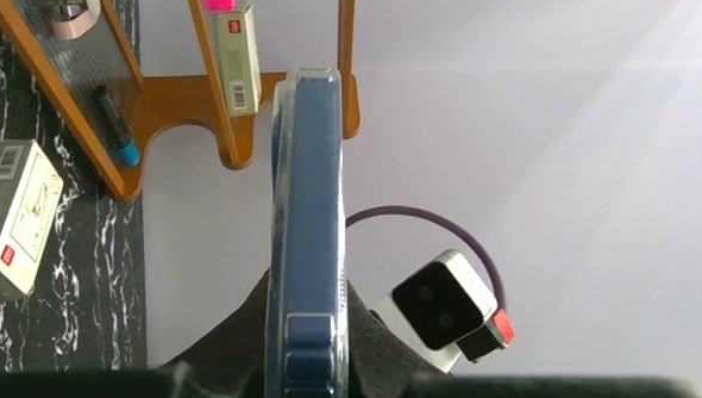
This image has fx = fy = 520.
Operator: Need depth of the spot at pixel x=664, y=358 from the camera.
Robot: I'd estimate 31.5 inches.
Operator: Which is the more faraway one, the spot at pixel x=207, y=159 or the spot at pixel x=94, y=50?
Robot: The farther one is the spot at pixel x=207, y=159.
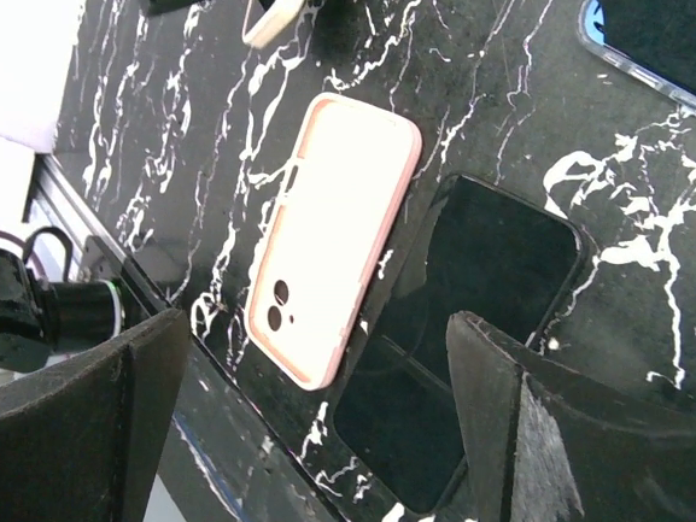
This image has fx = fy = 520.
Operator: Need depth of the spot at pixel x=421, y=281 from the camera.
Robot: I'd estimate 9.5 inches.
Operator: Which is the more faraway one, the spot at pixel x=664, y=51 or the spot at pixel x=133, y=30?
Robot: The farther one is the spot at pixel x=133, y=30.
